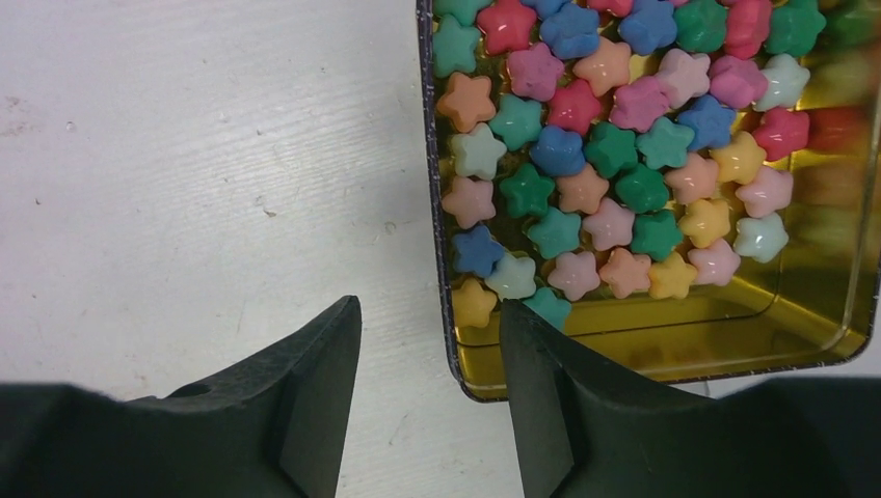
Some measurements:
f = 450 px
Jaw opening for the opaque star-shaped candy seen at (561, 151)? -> 0.9 in
